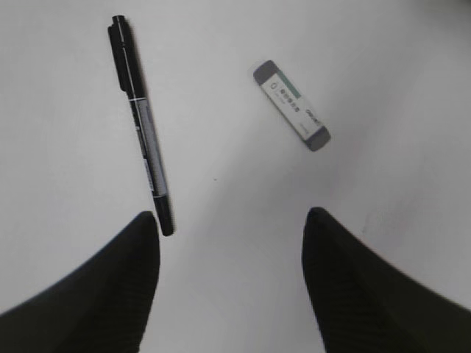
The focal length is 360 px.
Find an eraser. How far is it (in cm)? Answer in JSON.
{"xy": [287, 98], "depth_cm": 22.2}
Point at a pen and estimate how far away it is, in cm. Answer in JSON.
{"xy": [131, 84], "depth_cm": 21.8}
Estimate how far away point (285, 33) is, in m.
0.225
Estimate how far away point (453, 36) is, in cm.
22.9
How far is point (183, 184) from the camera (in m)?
0.238
